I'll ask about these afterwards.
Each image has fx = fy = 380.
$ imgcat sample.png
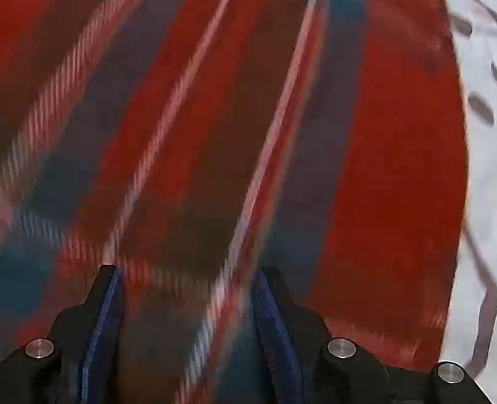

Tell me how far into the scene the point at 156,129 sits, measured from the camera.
14.6 cm
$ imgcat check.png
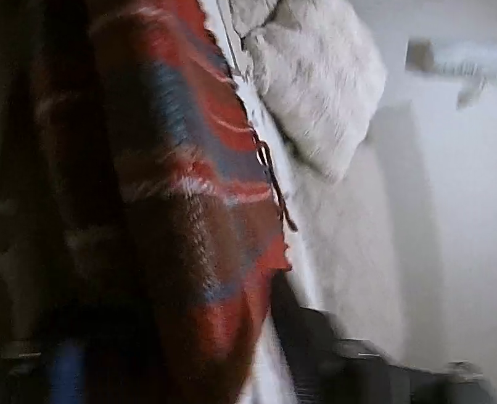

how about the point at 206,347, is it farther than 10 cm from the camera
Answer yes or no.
No
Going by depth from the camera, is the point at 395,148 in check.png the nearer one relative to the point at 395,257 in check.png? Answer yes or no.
No
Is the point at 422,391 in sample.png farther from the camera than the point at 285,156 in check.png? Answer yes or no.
No
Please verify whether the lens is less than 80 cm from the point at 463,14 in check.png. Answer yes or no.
No
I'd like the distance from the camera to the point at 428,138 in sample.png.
18.4 cm
